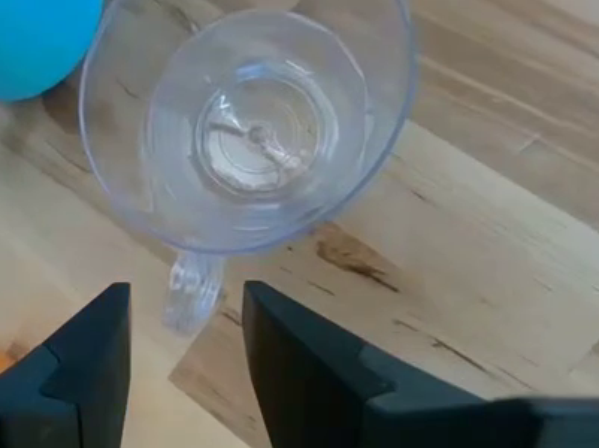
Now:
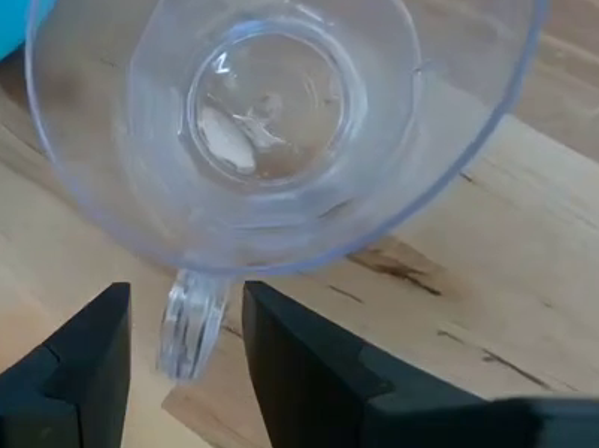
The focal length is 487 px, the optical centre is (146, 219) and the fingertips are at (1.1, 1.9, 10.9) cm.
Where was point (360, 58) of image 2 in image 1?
[334, 100]
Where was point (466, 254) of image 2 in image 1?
[420, 258]
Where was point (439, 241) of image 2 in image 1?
[399, 247]
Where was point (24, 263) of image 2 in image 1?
[57, 256]
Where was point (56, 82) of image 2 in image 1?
[92, 109]
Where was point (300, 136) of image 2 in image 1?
[287, 158]
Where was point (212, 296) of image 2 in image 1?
[205, 270]
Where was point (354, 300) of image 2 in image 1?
[328, 294]
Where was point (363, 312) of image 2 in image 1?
[335, 303]
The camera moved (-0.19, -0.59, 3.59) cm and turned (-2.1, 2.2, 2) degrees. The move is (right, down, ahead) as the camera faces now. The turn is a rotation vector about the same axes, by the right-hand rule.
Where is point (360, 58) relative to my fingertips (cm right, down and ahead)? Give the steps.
In image 1: (334, 100)
Lens distortion: small
Corrected for the turn = (334, 100) rotated by (2.1, -2.2, -2) degrees = (310, 77)
Disparity in x = 310 - 360 = -50 px
Pixels from centre = 310 - 146 = 164 px
Depth = (focal length · move right - pixels from centre · move ahead) / disparity = (487 · (-0.19) - 164 · 3.59) / (-50) = (-92.53 - 588.76) / (-50) = -681.29 / (-50) = 13.6 cm
Right of the camera = (x - centre x) · depth / focal length = (360 - 146) · 13.6 / 487 = 6.0 cm
Down from the camera = (y - centre y) · depth / focal length = (58 - 219) · 13.6 / 487 = -4.5 cm
Offset = (right, down, depth) - fingertips = (6.0, -4.5, 13.6) - (1.1, 1.9, 10.9) = (4.9, -6.4, 2.7) cm
If I closed now, would that point be between the fingertips? no
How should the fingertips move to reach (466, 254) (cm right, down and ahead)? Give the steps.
In image 1: (420, 258)
Lens distortion: small
Corrected for the turn = (420, 258) rotated by (2.1, -2.2, -2) degrees = (396, 230)
Disparity in x = 396 - 466 = -70 px
Pixels from centre = 396 - 146 = 250 px
Depth = (focal length · move right - pixels from centre · move ahead) / disparity = (487 · (-0.19) - 250 · 3.59) / (-70) = (-92.53 - 897.5) / (-70) = -990.03 / (-70) = 14.1 cm
Right of the camera = (x - centre x) · depth / focal length = (466 - 146) · 14.1 / 487 = 9.3 cm
Down from the camera = (y - centre y) · depth / focal length = (254 - 219) · 14.1 / 487 = 1.0 cm
Offset = (right, down, depth) - fingertips = (9.3, 1.0, 14.1) - (1.1, 1.9, 10.9) = (8.2, -0.9, 3.2) cm
If I closed now, would that point be between the fingertips? no
